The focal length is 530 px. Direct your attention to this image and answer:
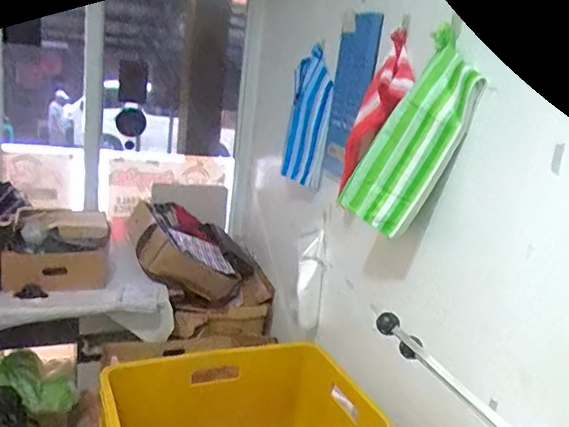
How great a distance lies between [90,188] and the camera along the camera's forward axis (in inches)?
103.39

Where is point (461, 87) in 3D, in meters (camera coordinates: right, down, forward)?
(0.381, -0.271, 1.144)

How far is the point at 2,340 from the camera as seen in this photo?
199.5 cm

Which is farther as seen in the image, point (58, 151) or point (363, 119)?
point (58, 151)

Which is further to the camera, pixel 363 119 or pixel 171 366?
pixel 363 119

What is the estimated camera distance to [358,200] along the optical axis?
1.297 m

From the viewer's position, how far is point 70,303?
6.656ft

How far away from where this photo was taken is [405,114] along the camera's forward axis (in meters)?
1.226

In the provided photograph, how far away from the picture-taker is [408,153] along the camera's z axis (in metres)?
1.230

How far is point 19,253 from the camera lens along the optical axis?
201.7cm

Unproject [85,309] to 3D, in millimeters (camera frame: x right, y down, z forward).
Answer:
(-775, 375, 2069)

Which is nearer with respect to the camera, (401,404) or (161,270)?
(401,404)

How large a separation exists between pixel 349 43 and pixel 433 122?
1.659 ft

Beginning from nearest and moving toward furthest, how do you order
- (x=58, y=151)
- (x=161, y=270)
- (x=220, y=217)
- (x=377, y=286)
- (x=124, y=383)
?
1. (x=124, y=383)
2. (x=377, y=286)
3. (x=161, y=270)
4. (x=58, y=151)
5. (x=220, y=217)

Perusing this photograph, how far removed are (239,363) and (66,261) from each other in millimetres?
1129

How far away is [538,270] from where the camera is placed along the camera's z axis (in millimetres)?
987

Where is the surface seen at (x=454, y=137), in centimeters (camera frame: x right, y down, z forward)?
(37.7, -16.8, 117.6)

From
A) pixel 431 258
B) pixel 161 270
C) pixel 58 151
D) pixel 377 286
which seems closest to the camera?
pixel 431 258

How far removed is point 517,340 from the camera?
1.035 m

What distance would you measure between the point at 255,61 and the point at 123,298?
1.171 metres

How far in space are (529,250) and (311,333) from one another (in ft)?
3.327

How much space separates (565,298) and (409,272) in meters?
0.492

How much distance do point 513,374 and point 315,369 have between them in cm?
44.1
